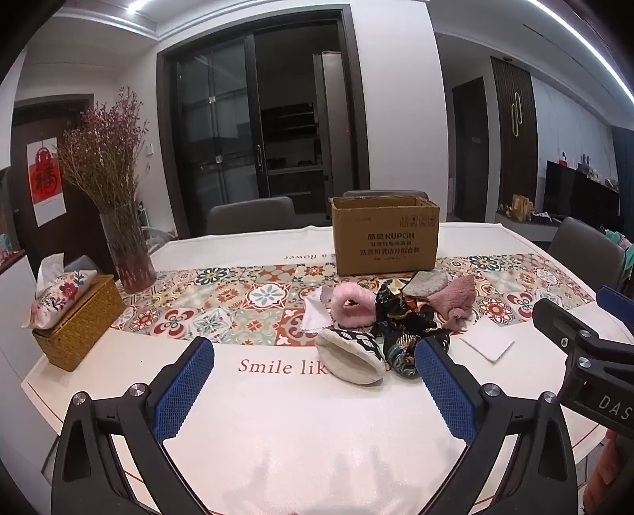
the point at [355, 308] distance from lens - 1.3 feet.
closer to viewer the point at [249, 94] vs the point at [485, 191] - The point at [249, 94].
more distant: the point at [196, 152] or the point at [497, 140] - The point at [497, 140].
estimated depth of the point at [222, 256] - 2.3 feet.
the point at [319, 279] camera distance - 1.8 feet.
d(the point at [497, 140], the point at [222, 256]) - 9.9 feet.
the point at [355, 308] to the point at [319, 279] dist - 0.6 feet.
